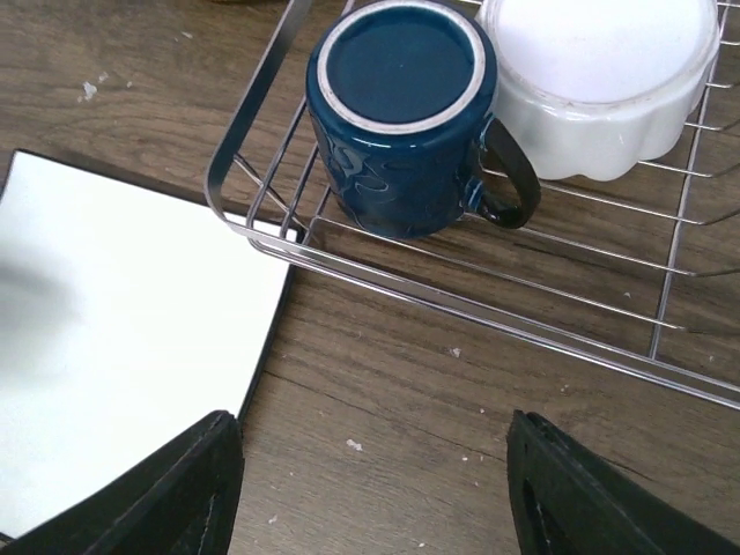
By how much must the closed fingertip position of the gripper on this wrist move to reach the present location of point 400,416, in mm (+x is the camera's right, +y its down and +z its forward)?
(17, 45, 160)

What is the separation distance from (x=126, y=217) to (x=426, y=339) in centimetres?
22.0

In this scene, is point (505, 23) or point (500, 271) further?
point (500, 271)

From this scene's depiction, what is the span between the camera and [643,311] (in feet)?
0.843

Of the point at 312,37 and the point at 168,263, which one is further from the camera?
the point at 312,37

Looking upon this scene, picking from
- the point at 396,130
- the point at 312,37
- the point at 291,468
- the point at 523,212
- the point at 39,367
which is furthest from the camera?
the point at 312,37

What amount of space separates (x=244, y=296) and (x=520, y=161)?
180mm

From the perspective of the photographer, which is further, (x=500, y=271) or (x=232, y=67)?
(x=232, y=67)

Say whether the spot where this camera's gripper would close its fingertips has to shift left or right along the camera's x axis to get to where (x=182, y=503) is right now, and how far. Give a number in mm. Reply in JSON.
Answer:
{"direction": "left", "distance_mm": 30}

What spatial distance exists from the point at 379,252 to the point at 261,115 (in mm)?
137

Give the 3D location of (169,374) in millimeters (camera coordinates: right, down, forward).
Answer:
(-121, 59, 275)

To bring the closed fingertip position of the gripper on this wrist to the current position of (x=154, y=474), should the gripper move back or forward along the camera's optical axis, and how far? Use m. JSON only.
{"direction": "back", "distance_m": 0.030}

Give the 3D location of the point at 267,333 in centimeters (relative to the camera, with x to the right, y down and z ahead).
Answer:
(-6.1, 3.4, 27.5)

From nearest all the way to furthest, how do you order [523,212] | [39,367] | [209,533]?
[209,533]
[523,212]
[39,367]

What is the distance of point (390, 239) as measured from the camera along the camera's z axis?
286 mm

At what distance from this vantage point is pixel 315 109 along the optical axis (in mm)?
194

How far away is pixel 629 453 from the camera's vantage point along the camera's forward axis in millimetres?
238

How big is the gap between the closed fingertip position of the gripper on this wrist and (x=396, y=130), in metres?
0.125

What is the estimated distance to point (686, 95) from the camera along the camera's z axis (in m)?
0.219

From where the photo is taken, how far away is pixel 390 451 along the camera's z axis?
0.823 feet

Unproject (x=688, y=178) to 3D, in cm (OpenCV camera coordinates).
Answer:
(19.8, -6.1, 27.6)

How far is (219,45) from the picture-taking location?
1.134ft

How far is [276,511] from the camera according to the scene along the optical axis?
0.814 feet

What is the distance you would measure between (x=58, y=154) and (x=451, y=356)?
12.59 inches

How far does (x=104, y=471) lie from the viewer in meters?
0.261

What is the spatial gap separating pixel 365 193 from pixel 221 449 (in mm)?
155

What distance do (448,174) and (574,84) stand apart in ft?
0.282
